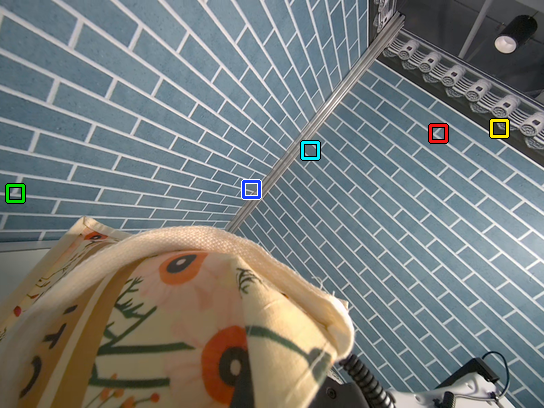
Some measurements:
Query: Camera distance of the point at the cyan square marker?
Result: about 86.1 cm
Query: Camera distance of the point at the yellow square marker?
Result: about 66.3 cm
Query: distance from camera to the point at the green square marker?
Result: about 35.5 cm
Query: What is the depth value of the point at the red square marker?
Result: about 71.6 cm
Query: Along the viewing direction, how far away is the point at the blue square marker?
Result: about 88.9 cm
